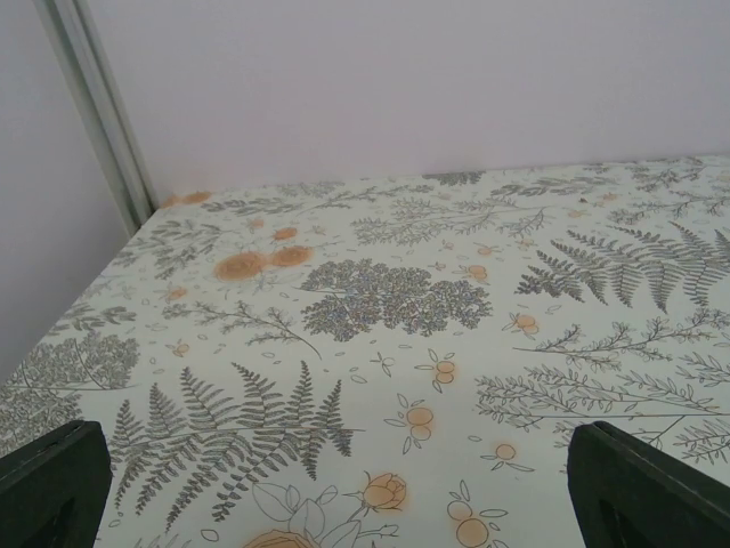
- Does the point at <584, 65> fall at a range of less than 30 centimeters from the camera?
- no
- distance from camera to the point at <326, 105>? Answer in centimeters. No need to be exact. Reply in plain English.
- Relative to the camera, the point at <326, 105> sits at a depth of 46 centimeters.
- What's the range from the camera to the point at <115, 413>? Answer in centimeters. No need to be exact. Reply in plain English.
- The range from the camera to the point at <115, 413> is 26 centimeters.
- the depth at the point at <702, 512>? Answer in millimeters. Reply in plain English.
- Along the camera's viewing axis, the point at <702, 512> is 63 millimeters out.
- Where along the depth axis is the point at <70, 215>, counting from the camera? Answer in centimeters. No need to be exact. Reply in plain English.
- The z-distance from the camera to the point at <70, 215> is 41 centimeters.
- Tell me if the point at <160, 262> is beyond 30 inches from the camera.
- no
